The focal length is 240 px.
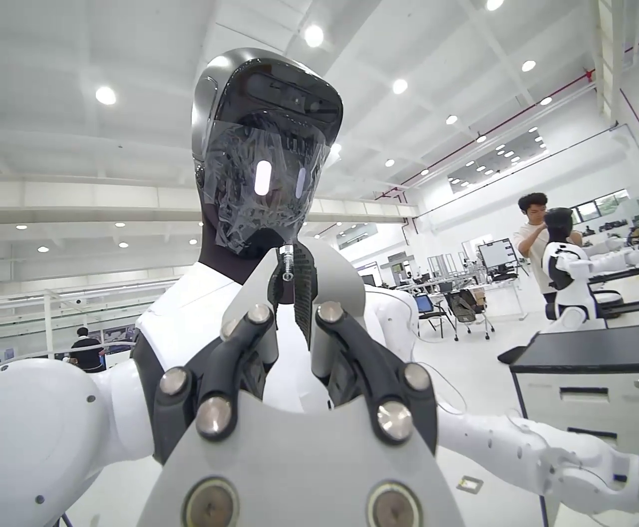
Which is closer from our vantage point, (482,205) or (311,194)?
(311,194)

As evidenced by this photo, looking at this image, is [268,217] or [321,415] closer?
[321,415]

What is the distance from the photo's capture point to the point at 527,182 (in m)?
4.526

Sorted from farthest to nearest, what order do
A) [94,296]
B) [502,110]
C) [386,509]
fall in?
1. [94,296]
2. [502,110]
3. [386,509]

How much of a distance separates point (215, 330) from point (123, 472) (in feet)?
10.135

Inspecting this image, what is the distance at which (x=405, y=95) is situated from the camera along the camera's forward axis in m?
3.772

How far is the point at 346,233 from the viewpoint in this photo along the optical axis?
6461mm

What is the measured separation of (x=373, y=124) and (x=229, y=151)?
15.702 feet

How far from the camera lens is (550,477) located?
306 millimetres

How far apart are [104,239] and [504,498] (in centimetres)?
667.6

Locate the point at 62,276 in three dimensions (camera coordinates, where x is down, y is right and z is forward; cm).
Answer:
(41.2, -510.0, 479.4)

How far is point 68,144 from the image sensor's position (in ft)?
10.782

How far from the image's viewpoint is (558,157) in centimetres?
406.2

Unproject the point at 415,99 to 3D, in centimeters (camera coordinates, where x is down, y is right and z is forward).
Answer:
(-260.9, 176.6, 386.5)

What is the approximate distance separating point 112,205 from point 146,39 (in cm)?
246.0

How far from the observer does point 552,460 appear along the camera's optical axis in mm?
310

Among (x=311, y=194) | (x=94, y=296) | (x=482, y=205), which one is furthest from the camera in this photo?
(x=482, y=205)

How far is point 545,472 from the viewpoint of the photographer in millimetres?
310

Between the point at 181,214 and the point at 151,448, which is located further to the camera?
the point at 181,214

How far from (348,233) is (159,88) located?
4816mm

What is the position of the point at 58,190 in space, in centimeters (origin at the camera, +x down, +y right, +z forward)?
(-102.2, -389.9, 356.1)

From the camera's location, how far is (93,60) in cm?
252.9

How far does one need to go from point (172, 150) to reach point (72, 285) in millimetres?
3755
